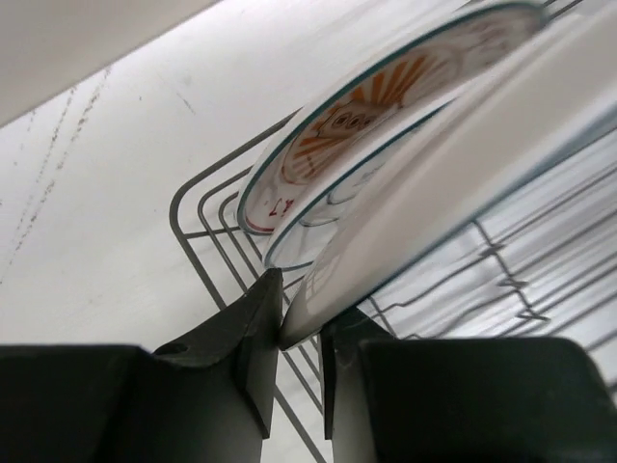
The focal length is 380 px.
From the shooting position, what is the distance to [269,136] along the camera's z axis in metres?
0.34

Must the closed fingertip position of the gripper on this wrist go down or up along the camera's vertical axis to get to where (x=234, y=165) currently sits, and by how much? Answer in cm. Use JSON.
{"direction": "up", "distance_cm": 8.0}

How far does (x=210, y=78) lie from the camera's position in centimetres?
33.7

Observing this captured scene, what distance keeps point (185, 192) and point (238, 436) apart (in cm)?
30.0

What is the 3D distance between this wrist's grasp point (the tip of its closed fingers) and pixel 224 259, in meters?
0.20

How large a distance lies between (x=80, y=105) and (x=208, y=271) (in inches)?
7.48

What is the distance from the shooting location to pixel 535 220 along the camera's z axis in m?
0.34

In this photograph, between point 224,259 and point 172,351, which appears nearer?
point 172,351

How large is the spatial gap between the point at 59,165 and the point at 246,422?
1.193ft

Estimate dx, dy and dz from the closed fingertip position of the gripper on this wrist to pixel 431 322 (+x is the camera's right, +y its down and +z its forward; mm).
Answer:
(116, 62, 195)

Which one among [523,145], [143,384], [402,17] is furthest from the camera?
[402,17]

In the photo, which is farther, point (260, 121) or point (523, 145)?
point (260, 121)

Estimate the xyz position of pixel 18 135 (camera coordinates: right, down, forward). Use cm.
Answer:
(-26.6, -9.2, 34.0)

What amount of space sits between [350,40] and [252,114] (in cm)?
11.0

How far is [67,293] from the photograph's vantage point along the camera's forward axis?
1.133 ft

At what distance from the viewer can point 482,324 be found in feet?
1.13

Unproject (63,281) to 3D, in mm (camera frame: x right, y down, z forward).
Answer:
(-229, 41, 345)

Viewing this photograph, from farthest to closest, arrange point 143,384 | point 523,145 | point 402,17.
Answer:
point 402,17 → point 523,145 → point 143,384

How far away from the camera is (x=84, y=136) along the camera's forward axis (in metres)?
0.34

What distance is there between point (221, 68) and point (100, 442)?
35.6 cm

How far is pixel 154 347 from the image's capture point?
1.138 ft

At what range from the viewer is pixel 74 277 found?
1.130 ft

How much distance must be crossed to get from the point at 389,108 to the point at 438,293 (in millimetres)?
226

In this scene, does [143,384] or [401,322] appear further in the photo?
[401,322]

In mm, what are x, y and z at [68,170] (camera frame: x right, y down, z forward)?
(-221, -61, 341)

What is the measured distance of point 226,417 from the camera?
2.23 inches

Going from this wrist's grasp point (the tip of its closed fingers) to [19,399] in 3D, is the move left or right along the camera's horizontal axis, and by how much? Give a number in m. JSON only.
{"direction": "left", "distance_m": 0.018}
